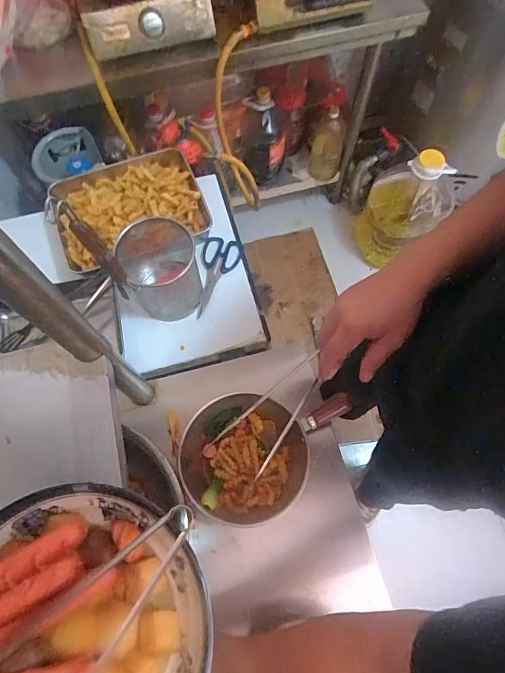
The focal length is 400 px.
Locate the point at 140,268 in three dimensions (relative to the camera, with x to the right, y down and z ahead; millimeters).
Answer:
(-228, -137, 814)

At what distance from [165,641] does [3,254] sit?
12.07 inches

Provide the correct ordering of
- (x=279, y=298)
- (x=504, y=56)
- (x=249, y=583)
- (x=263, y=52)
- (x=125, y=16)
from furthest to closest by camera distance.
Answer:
(x=279, y=298) > (x=504, y=56) > (x=263, y=52) > (x=125, y=16) > (x=249, y=583)

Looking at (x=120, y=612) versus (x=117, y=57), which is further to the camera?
(x=117, y=57)

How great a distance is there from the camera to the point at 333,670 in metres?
0.338

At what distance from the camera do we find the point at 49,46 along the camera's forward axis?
89.4 centimetres

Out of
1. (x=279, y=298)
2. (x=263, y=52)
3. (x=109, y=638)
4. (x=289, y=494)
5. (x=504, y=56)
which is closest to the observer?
(x=109, y=638)

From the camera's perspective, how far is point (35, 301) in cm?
32.4

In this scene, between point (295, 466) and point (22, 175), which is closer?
point (295, 466)

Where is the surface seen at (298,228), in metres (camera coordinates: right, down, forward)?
(0.197, -0.460, 1.705)

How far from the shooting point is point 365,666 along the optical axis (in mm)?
331

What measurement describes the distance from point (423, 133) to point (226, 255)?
0.960 meters

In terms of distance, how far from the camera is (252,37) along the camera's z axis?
0.959 m

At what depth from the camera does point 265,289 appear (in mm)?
1589

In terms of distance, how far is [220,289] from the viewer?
32.65 inches

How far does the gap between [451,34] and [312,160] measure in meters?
0.568

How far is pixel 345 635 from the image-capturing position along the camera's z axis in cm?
35.4

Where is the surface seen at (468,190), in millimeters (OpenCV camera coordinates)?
(801, -542, 1488)

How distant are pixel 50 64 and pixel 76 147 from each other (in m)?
0.198

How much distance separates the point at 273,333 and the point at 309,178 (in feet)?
2.060

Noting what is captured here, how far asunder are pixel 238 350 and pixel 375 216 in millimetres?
1035

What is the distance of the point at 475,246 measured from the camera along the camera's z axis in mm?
435

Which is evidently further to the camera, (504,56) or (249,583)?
(504,56)
